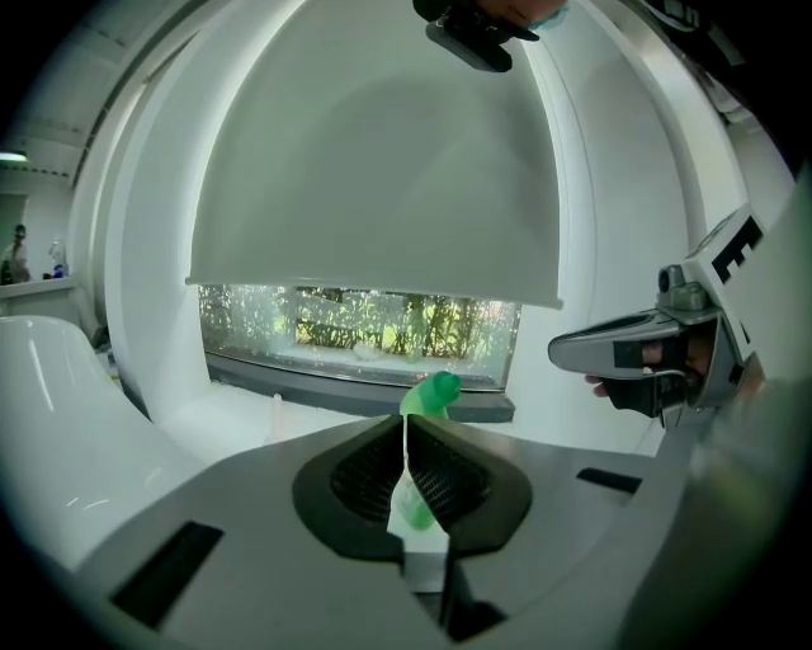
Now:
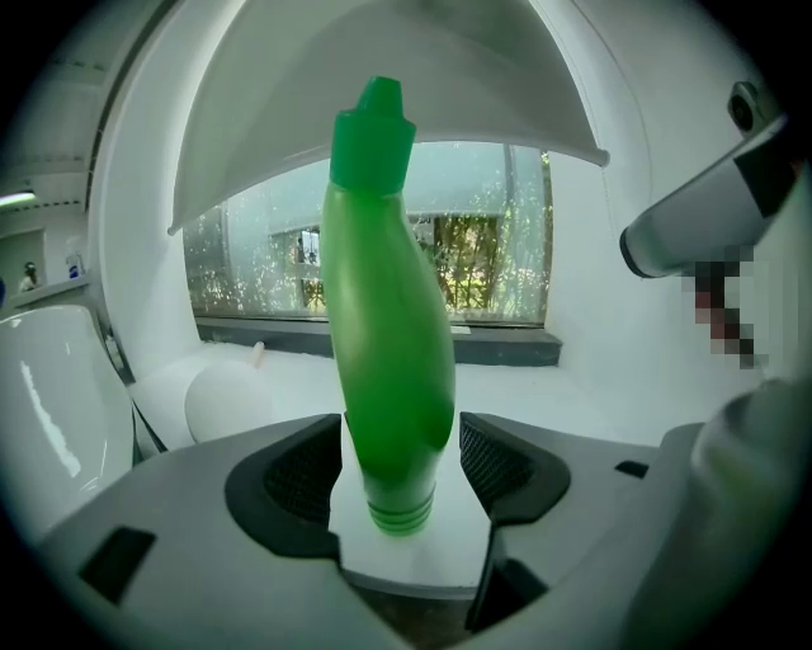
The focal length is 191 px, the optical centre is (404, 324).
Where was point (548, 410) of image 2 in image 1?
hidden
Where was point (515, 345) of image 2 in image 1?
[482, 409]
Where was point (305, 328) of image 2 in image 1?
[319, 385]
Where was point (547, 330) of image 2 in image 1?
[506, 395]
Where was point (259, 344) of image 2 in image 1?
[277, 397]
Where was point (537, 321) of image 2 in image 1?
[499, 386]
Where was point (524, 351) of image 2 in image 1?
[488, 412]
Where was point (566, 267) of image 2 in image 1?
[524, 354]
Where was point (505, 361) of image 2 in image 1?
[474, 419]
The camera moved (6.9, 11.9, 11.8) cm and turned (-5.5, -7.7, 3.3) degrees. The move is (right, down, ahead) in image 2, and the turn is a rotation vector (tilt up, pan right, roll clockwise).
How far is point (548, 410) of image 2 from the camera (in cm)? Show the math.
In image 1: hidden, so can't triangulate
Depth by eye ≈ 21.2 cm
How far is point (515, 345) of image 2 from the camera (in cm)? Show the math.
In image 1: (482, 409)
Lens distortion: too large to triangulate
Depth by eye ≈ 29.9 cm
